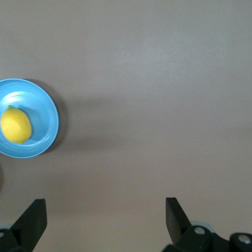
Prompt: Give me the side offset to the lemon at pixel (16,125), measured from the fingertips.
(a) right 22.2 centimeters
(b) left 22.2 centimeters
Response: (b)

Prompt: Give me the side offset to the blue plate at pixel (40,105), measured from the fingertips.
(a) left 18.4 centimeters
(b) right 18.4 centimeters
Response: (a)

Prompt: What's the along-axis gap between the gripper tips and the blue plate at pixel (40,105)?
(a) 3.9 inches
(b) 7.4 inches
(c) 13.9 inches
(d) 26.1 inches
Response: (c)

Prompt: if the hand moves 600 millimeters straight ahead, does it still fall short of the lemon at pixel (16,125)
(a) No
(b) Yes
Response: (a)

